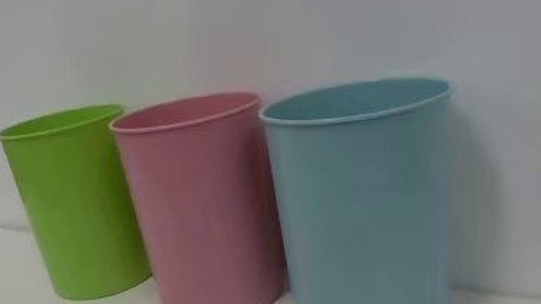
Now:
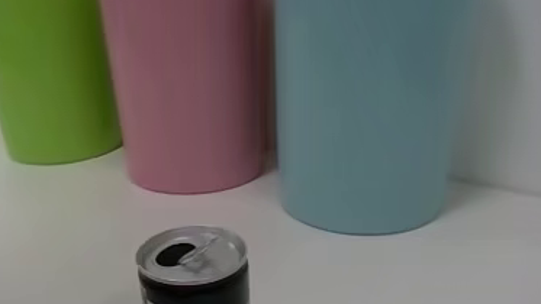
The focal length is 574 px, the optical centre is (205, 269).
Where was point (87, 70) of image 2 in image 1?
[118, 215]
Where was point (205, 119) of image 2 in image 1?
[223, 258]
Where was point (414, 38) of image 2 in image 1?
[393, 192]
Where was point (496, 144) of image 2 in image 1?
[493, 256]
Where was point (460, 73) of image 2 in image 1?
[442, 210]
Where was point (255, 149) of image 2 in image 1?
[273, 275]
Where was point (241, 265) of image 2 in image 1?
out of view
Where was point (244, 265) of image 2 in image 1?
out of view
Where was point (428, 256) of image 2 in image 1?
out of view
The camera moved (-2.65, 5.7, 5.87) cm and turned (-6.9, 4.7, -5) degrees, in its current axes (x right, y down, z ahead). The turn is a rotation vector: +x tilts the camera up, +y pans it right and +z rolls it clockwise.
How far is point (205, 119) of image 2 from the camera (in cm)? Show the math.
In image 1: (223, 258)
Lens distortion: small
Corrected for the turn = (223, 258) rotated by (6.9, -4.7, 5) degrees = (180, 188)
Parallax in y = 188 - 119 = 69 px
Pixels from centre = 188 - 269 = -81 px
Depth = (focal length * move down - pixels from centre * move ahead) / parallax = (574 * 5.7 - (-81) * 5.87) / 69 = (3271.8 - (-475.47)) / 69 = 3747.27 / 69 = 54.3 cm
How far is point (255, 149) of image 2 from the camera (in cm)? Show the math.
In image 1: (273, 275)
Lens distortion: small
Corrected for the turn = (273, 275) rotated by (6.9, -4.7, 5) degrees = (228, 210)
Parallax in y = 210 - 149 = 61 px
Pixels from centre = 210 - 269 = -59 px
Depth = (focal length * move down - pixels from centre * move ahead) / parallax = (574 * 5.7 - (-59) * 5.87) / 61 = (3271.8 - (-346.33)) / 61 = 3618.13 / 61 = 59.3 cm
